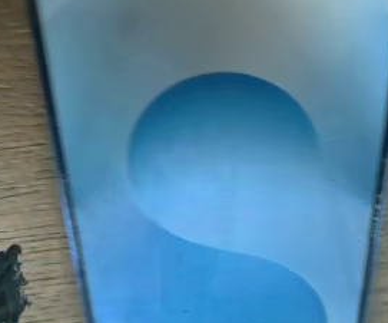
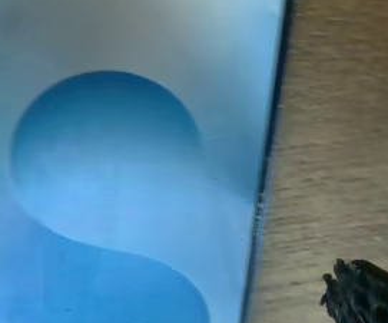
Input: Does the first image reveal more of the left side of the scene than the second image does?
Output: yes
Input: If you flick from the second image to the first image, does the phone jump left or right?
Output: right
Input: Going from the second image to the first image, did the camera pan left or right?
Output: left
